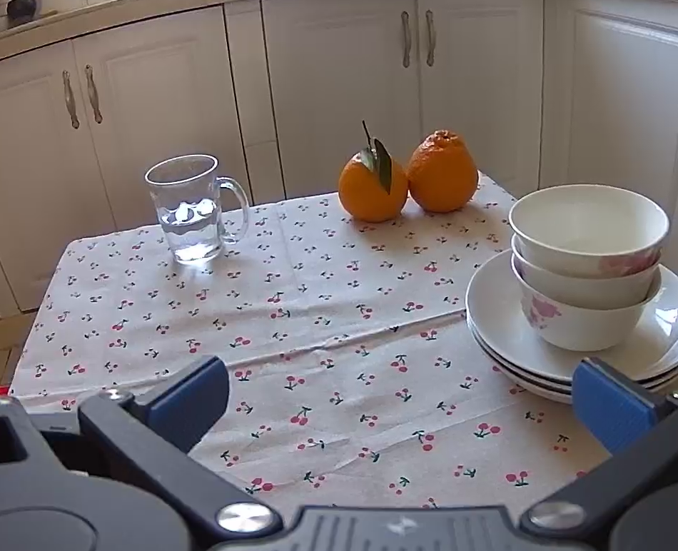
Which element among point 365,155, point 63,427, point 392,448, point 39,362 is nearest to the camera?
point 63,427

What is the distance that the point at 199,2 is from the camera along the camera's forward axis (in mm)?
1049

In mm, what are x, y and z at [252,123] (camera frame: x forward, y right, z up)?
(1260, -218, 367)

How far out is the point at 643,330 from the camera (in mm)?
348

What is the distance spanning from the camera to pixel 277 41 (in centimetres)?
117.0

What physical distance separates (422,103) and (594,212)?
1054 mm

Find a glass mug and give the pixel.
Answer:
(192, 210)

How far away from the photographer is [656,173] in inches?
39.82

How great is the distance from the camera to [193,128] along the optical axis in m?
1.232

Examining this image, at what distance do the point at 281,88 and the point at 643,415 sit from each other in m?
1.252

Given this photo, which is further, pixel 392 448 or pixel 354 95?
pixel 354 95

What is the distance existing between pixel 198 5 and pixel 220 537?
1.213m

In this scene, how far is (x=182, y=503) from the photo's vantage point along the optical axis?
6.8 centimetres

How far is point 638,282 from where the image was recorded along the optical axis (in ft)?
0.977

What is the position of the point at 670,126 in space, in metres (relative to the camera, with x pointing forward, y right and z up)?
(0.924, 0.688, 0.305)

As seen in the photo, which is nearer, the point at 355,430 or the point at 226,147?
the point at 355,430

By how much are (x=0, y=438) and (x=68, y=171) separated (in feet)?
4.305

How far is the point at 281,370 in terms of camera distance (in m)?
0.408

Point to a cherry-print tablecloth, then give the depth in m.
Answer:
(294, 327), 0.455 m
